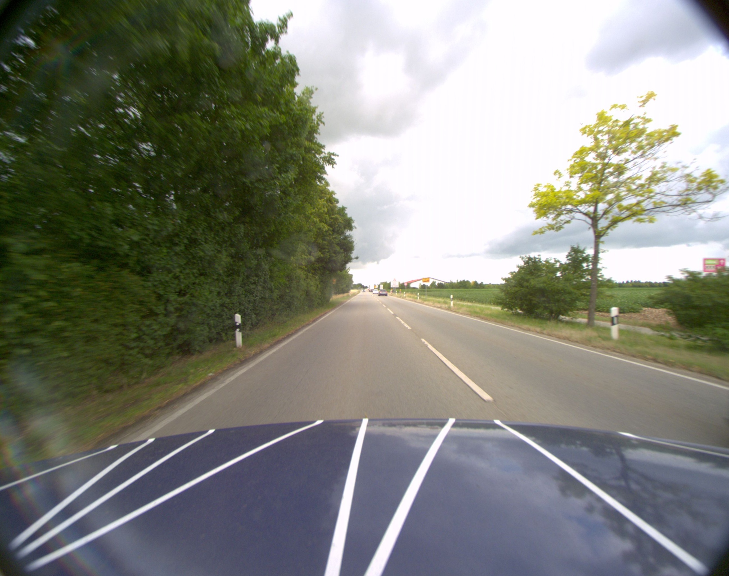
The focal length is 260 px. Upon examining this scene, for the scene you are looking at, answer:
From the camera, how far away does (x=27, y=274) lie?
119 inches

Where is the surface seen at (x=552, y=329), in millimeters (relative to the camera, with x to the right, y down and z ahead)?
(7041, 1445, 9641)

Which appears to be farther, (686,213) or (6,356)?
(686,213)

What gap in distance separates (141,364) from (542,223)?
39.4ft

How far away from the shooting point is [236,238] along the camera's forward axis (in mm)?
7040

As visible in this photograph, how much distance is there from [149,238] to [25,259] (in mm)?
1412

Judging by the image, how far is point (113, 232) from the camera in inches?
157

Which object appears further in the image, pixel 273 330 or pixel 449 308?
pixel 449 308

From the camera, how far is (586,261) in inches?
373

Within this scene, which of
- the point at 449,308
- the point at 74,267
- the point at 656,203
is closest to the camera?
the point at 74,267

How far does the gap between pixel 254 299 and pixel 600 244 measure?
1168cm

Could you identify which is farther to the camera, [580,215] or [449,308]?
[449,308]

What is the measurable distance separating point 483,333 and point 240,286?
8529mm

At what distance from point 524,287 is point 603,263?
412 centimetres

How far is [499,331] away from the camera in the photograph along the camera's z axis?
32.9 ft

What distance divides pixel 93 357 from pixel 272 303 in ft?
23.7

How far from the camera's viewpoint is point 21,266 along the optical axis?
10.1 ft

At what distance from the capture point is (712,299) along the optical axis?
5.55 m

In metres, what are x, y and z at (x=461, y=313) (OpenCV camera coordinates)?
(5.93, 1.41, 15.80)

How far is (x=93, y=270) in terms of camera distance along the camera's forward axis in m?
4.14

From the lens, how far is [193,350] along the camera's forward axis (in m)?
5.90

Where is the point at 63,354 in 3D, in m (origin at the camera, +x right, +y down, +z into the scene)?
(-4.18, 0.87, 3.54)

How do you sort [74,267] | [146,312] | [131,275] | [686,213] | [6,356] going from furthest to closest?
[686,213] → [146,312] → [131,275] → [74,267] → [6,356]
